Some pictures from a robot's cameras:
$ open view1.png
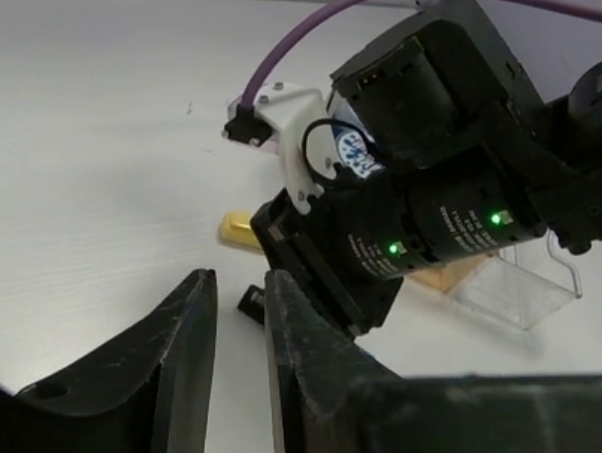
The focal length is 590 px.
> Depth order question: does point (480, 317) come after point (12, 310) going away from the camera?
Yes.
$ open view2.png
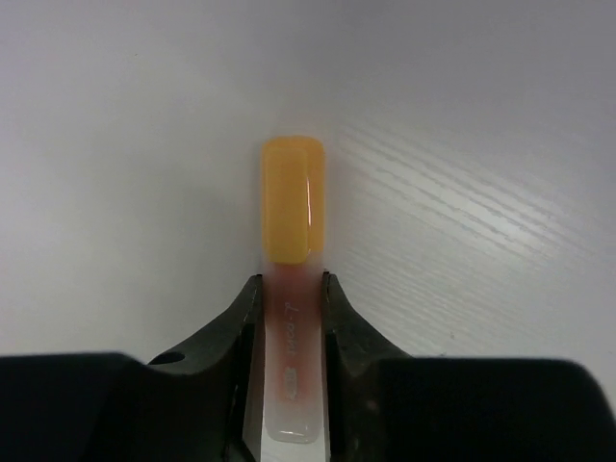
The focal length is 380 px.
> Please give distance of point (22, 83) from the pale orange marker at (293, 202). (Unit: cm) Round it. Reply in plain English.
About 12 centimeters.
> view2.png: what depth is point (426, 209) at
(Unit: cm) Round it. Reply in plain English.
I'd say 15 centimeters.
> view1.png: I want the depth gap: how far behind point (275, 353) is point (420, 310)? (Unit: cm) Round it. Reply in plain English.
Approximately 40 centimeters.
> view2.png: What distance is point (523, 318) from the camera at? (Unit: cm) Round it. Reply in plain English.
I'd estimate 15 centimeters.
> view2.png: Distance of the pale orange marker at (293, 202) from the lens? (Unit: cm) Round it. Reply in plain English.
About 13 centimeters.
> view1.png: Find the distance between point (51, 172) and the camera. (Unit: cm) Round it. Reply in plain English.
Point (51, 172) sits about 43 centimeters away.
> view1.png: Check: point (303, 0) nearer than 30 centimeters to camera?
No.
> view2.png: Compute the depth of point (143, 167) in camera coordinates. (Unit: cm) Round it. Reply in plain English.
The depth is 15 centimeters.
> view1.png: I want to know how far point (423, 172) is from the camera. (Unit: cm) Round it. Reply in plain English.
Point (423, 172) sits about 28 centimeters away.
